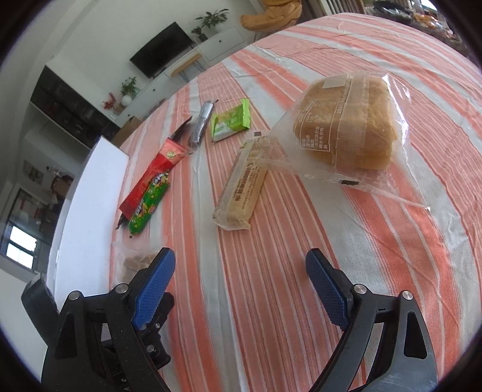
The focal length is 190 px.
[request] Find which of the striped cloth and the bagged bread loaf lies farther from the camera.
[reply] striped cloth
[request] Planning a pinch grasp on the long biscuit pack: how wide is it (m)? Just the number.
[reply] 0.031
